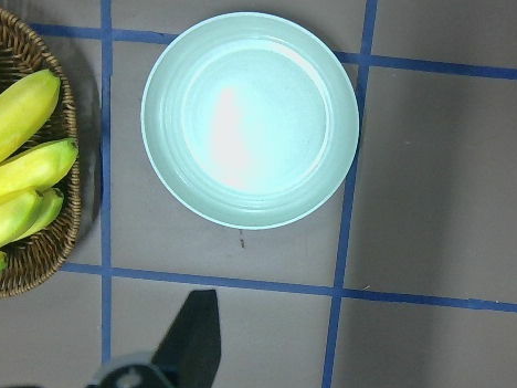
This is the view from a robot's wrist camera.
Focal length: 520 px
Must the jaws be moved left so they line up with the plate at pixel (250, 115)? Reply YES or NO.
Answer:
YES
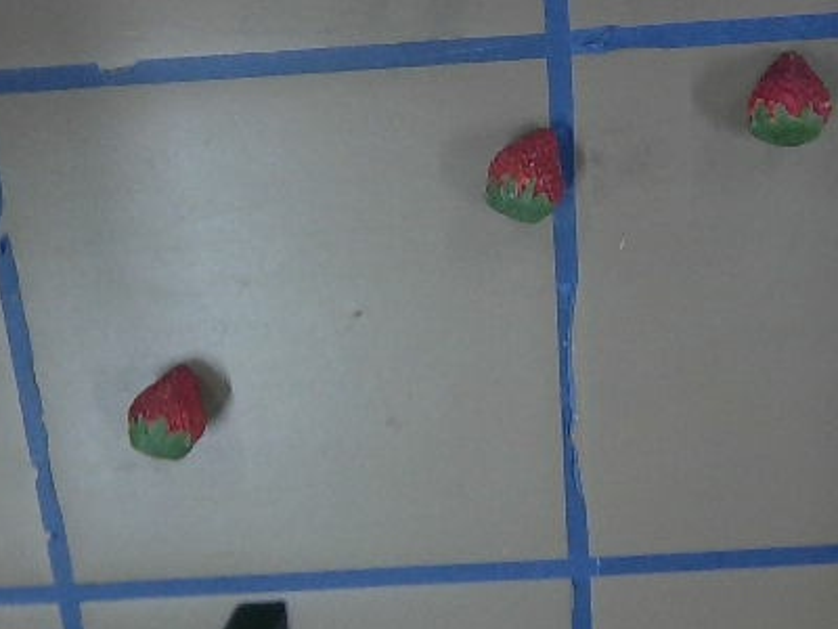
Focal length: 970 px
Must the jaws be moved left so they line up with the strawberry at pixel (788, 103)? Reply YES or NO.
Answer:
NO
